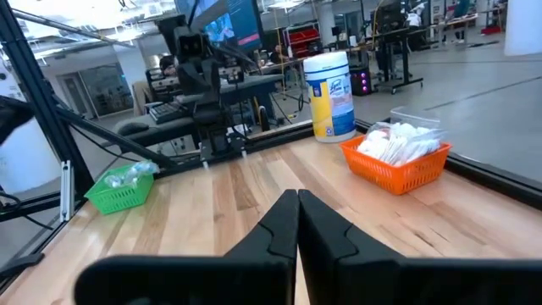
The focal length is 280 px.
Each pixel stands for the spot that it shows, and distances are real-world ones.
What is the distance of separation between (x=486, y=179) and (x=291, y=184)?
0.310m

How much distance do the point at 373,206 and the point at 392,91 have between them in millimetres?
4586

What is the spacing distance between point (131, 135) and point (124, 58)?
4.014m

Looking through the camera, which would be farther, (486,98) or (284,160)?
(486,98)

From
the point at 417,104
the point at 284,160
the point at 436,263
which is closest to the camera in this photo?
the point at 436,263

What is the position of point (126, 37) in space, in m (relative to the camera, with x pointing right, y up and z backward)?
(-2.265, 1.817, -4.286)

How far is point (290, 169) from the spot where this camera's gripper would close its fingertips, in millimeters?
495

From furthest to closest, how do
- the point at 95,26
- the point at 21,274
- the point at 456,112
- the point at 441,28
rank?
1. the point at 441,28
2. the point at 95,26
3. the point at 456,112
4. the point at 21,274

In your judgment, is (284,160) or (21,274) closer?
(21,274)

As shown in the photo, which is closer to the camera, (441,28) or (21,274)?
(21,274)

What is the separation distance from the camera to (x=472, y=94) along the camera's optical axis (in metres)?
3.564

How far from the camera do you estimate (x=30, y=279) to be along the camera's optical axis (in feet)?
1.389

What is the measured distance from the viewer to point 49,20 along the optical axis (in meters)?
4.006

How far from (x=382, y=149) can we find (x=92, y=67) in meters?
5.059

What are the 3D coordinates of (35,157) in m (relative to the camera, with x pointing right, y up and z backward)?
(-2.927, -0.041, -3.387)

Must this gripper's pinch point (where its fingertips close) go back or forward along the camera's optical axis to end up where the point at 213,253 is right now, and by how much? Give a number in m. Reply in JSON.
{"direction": "forward", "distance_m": 0.281}

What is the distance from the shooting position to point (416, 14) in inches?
183.83

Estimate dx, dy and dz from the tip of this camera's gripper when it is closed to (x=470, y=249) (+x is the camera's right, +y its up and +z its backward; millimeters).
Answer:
(209, -87, -192)

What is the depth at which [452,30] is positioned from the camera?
5298 mm

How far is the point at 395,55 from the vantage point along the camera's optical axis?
15.645 feet

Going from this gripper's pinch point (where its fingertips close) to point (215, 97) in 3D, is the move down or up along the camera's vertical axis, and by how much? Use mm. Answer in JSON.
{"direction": "up", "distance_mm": 160}

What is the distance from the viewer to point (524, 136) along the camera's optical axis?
7.476ft

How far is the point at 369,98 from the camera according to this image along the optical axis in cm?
447.0

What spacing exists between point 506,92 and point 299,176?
13.303ft

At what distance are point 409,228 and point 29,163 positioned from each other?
438.7 centimetres

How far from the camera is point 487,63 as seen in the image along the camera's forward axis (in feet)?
16.096

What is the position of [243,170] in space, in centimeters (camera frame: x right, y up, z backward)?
(-6.6, -4.0, -65.3)
